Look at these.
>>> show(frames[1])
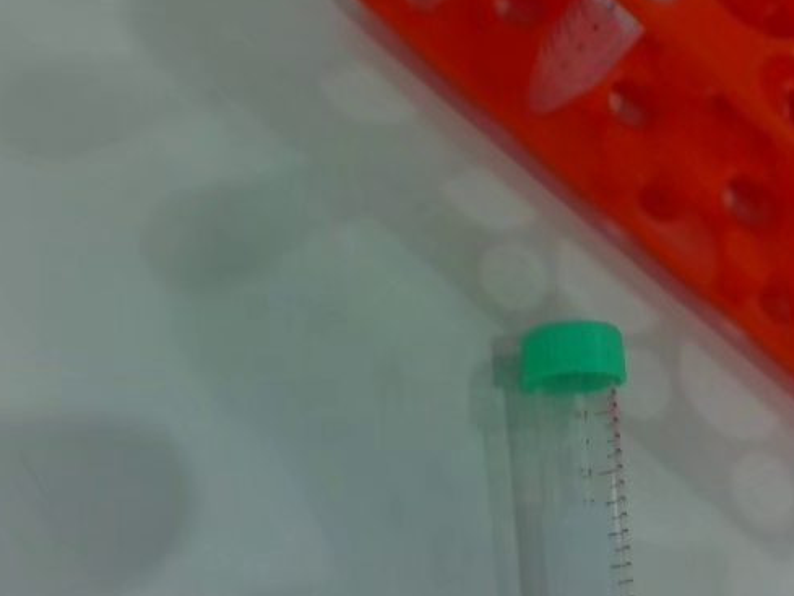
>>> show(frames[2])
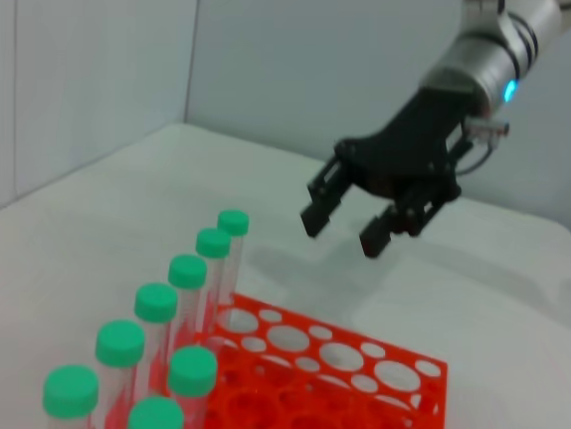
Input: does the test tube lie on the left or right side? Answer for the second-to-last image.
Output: right
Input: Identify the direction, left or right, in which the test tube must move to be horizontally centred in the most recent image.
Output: right
